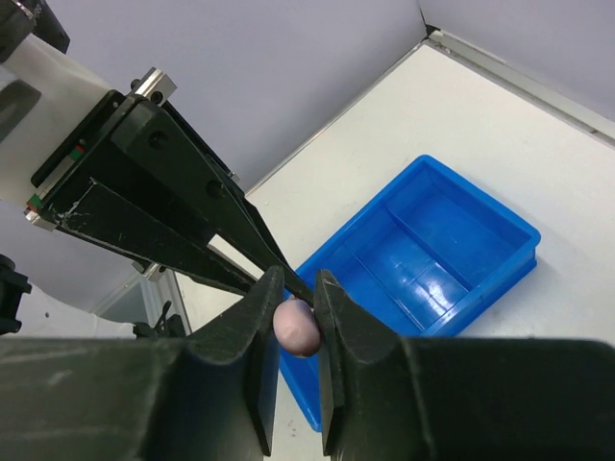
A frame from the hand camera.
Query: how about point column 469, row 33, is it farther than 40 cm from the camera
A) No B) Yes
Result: B
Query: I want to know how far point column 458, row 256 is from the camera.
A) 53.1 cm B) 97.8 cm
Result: A
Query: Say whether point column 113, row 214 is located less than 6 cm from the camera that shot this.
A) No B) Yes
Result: A
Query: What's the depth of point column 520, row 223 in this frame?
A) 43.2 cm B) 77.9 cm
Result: A
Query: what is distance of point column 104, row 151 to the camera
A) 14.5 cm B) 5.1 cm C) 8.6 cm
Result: A
